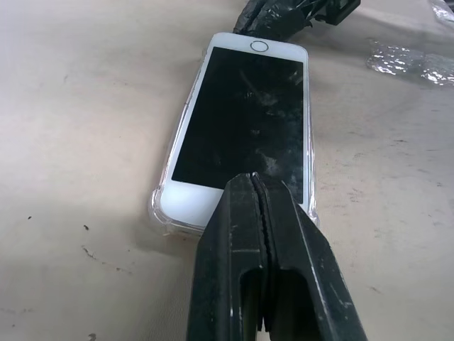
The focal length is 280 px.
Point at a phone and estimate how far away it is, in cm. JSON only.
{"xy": [245, 123], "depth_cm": 12.6}
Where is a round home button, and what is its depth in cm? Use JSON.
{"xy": [260, 46], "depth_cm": 15.9}
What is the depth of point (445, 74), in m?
0.186
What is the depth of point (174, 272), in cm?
8.7
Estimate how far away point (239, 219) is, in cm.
6.9
